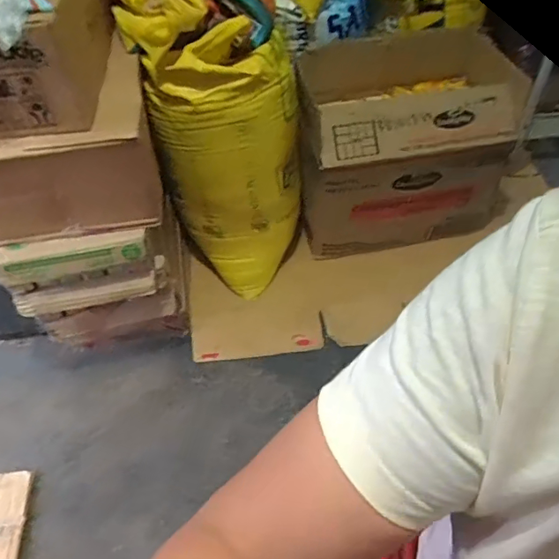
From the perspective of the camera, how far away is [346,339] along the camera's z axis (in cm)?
108.6

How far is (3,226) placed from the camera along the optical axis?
791 mm

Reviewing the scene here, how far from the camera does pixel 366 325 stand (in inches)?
42.63

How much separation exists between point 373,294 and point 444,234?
0.734ft

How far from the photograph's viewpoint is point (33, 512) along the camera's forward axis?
2.788ft

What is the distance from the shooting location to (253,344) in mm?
1124

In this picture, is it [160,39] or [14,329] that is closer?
[160,39]

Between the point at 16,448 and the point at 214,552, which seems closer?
the point at 214,552

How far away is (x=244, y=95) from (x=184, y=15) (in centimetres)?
14.1

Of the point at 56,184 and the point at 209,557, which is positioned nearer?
the point at 209,557

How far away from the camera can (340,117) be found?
943mm

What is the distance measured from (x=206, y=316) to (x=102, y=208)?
37.9 centimetres

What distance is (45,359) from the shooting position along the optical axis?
1.06m

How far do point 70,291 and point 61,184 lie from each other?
0.19 m

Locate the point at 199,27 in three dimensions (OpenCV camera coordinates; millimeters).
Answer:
(-123, -387, 795)

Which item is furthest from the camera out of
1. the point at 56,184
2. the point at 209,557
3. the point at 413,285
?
the point at 413,285

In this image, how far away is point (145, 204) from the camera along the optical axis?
79.8cm

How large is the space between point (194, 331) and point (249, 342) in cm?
12.0

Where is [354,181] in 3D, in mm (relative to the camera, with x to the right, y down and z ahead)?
(139, -184, 967)

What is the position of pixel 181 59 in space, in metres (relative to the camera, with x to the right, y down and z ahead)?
(-0.145, -0.324, 0.761)

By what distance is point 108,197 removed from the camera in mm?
778

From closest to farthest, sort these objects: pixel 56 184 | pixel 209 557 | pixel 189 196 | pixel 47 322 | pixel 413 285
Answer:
pixel 209 557 < pixel 56 184 < pixel 47 322 < pixel 189 196 < pixel 413 285

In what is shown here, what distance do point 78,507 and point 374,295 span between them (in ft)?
2.23
